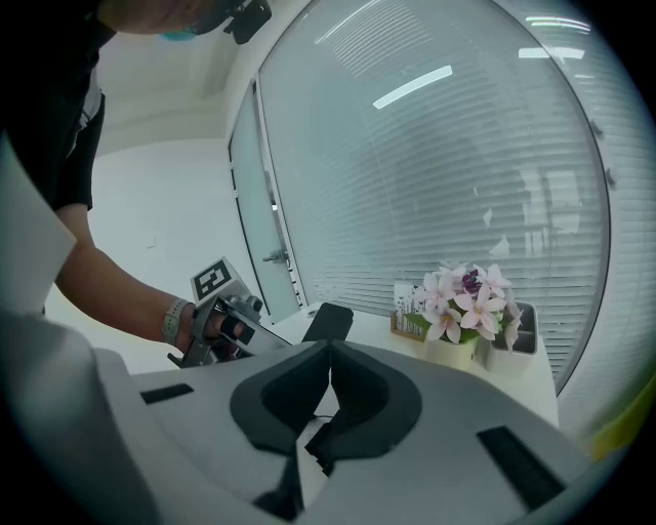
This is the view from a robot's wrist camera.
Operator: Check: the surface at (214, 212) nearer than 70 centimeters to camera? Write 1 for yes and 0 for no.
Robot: 0
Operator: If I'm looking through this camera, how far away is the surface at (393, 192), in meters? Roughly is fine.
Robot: Roughly 0.37 meters.
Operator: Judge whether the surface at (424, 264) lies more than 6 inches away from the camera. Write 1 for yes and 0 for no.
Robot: 1
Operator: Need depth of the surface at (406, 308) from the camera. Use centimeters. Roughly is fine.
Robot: It's about 36 centimeters away.
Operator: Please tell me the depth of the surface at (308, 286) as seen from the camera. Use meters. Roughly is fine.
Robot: The camera is 0.80 meters from the surface at (308, 286).
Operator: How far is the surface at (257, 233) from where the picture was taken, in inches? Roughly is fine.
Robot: About 44 inches.
